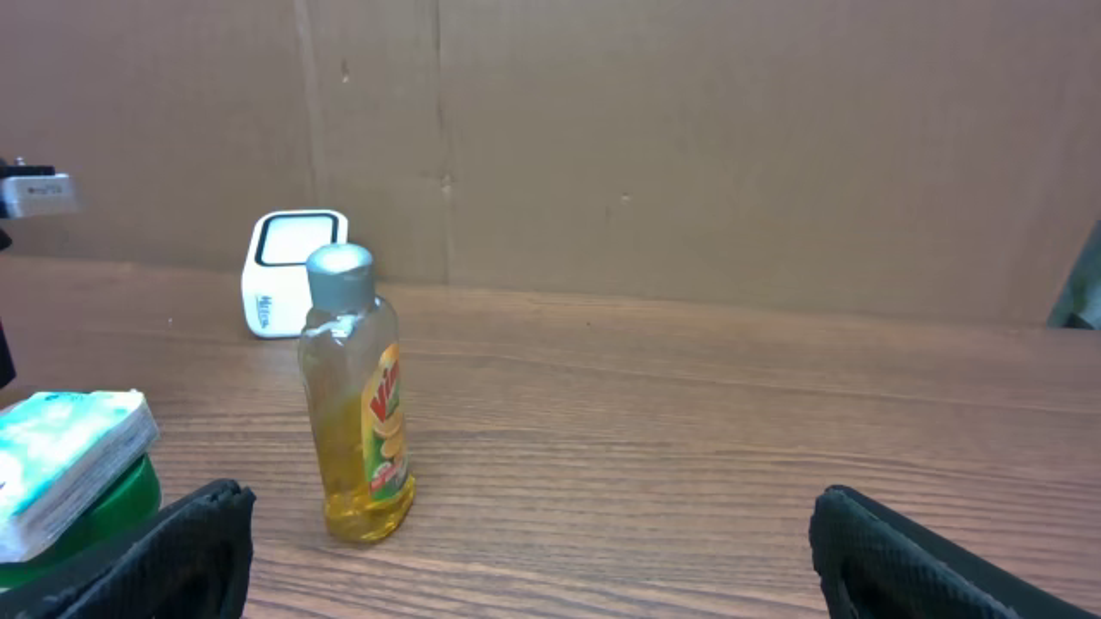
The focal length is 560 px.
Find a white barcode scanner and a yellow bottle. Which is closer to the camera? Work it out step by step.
White barcode scanner: at (293, 232), depth ~ 54.7 cm
Yellow bottle: at (350, 334), depth ~ 27.0 cm
Compare the depths: 27.0 < 54.7
Closer to the camera: yellow bottle
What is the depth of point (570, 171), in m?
0.581
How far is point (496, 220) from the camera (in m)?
0.613
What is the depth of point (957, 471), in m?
0.384
